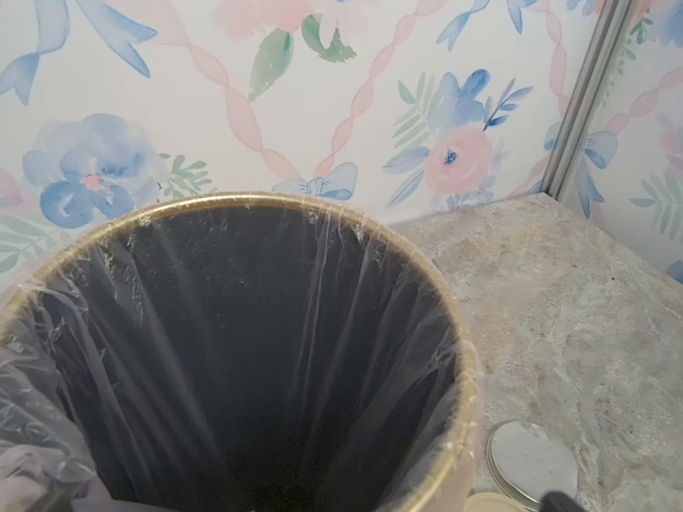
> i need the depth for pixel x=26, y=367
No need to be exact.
About 20 centimetres.
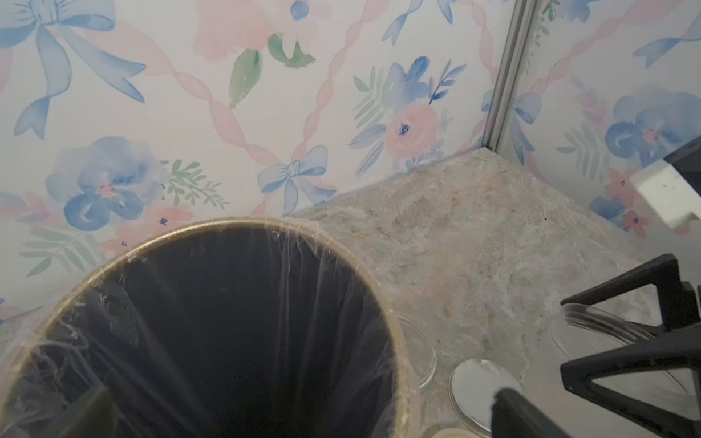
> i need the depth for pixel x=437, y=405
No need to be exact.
About 47 centimetres.
